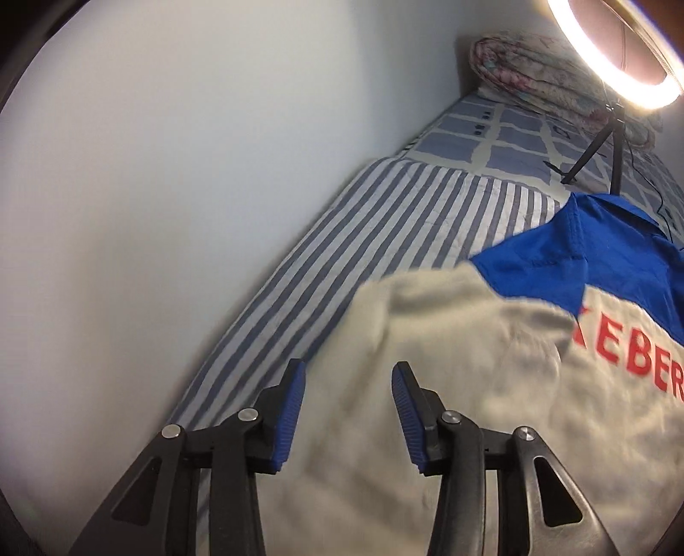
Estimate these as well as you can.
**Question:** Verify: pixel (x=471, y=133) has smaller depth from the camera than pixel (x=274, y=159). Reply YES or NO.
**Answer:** NO

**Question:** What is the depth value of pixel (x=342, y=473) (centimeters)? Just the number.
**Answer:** 15.9

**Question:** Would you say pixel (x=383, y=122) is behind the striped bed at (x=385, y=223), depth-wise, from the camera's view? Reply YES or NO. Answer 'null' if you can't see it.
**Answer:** YES

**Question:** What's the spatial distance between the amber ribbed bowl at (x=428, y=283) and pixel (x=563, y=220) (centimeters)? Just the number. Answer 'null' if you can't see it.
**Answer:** null

